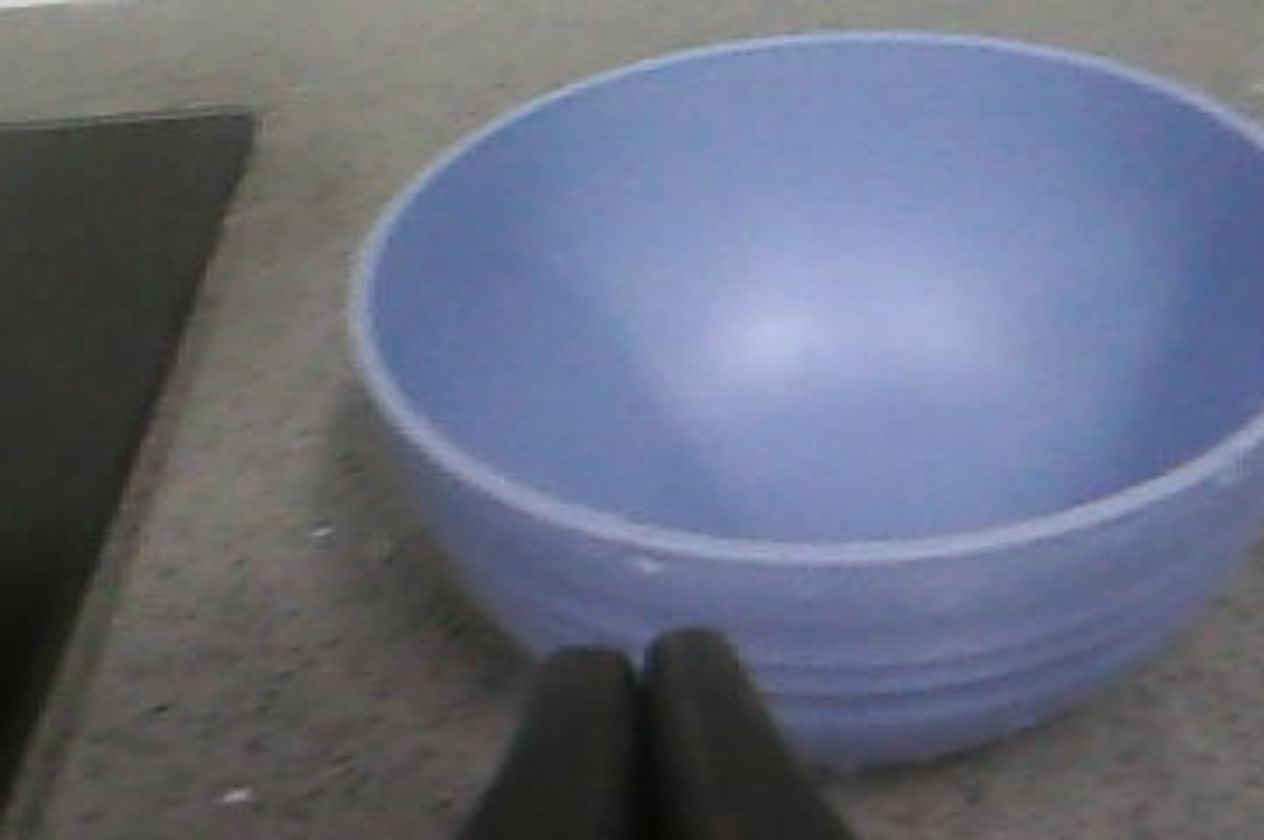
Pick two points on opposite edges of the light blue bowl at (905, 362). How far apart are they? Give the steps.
Real size ≈ 14.6 cm
Edges: (404, 193), (1260, 524)
Size in pixels = √((1260 − 404)² + (524 − 193)²) = 918 px
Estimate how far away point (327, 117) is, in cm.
48.2
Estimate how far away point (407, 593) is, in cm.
31.1
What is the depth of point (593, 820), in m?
0.088
